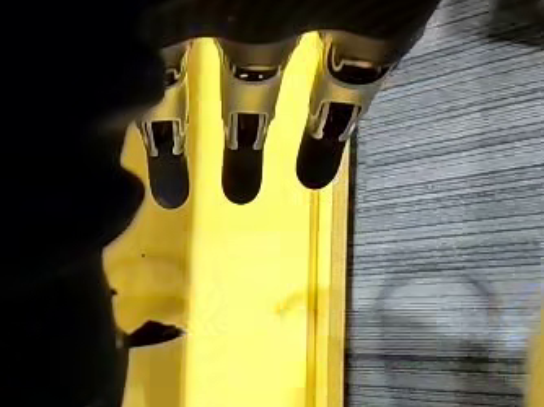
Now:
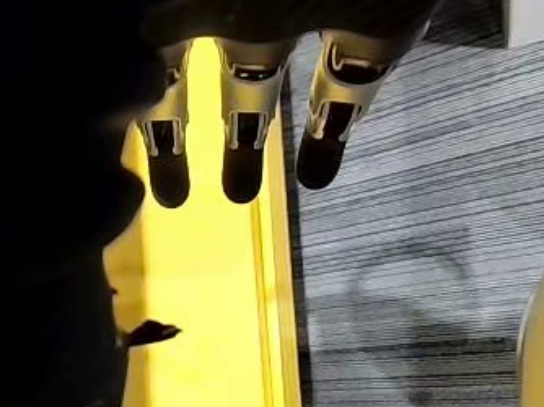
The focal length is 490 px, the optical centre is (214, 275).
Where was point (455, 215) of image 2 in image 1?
[525, 226]
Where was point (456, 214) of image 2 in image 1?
[527, 225]
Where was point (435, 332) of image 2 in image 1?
[489, 349]
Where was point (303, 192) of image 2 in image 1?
[360, 190]
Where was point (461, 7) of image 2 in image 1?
out of view
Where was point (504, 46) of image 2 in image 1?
out of view
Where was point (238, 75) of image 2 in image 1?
on the gripper
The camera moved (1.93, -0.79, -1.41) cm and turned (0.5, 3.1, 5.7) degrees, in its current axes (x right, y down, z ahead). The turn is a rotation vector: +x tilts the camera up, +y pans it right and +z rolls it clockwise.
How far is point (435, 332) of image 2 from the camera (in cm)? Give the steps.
Match in image 1: (489, 349)
Lens distortion: small
With the camera's turn undone = (489, 349) rotated by (-0.5, -3.1, -5.7) degrees = (461, 326)
Shift in x = 461 - 435 = 26 px
Pixels from centre = 461 - 214 = 247 px
Depth = (focal length * move right - pixels from centre * move ahead) / shift = (490 * 1.93 - 247 * (-1.41)) / 26 = (945.7 - (-348.27)) / 26 = 1293.97 / 26 = 49.8 cm
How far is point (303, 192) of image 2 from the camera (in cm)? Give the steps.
Match in image 1: (360, 190)
Lens distortion: small
With the camera's turn undone = (360, 190) rotated by (-0.5, -3.1, -5.7) degrees = (323, 183)
Shift in x = 323 - 303 = 20 px
Pixels from centre = 323 - 214 = 109 px
Depth = (focal length * move right - pixels from centre * move ahead) / shift = (490 * 1.93 - 109 * (-1.41)) / 20 = (945.7 - (-153.69)) / 20 = 1099.39 / 20 = 55.0 cm
